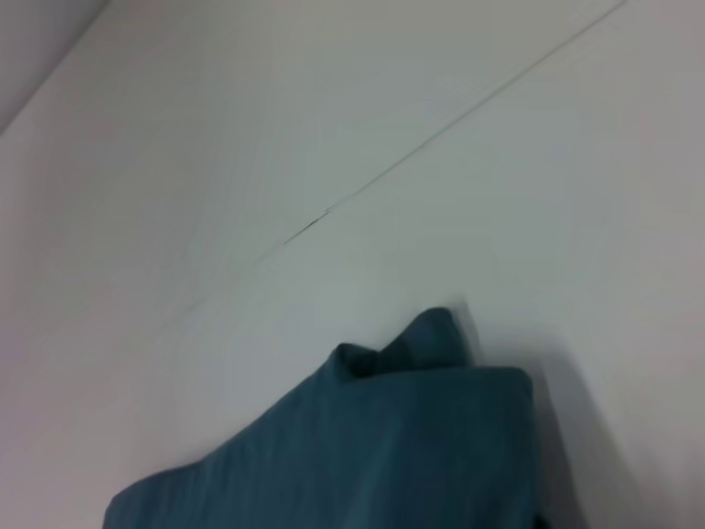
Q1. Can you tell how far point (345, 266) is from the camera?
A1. 35.4 cm

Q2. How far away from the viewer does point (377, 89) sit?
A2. 39.6 cm

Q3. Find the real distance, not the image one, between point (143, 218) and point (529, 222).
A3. 37.8 cm

